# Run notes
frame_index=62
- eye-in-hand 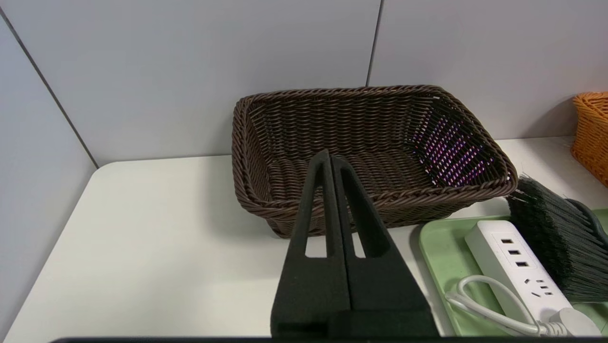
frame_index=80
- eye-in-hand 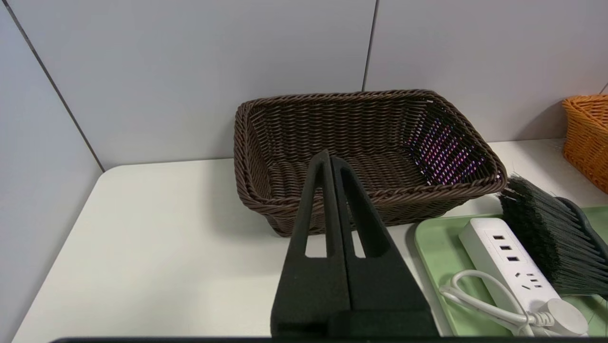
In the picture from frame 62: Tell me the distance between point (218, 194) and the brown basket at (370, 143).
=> 23.6 cm
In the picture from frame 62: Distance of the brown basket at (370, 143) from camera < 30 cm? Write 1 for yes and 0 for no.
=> 0
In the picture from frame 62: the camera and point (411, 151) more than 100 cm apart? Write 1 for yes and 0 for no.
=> 0
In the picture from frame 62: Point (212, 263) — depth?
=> 35.0 cm
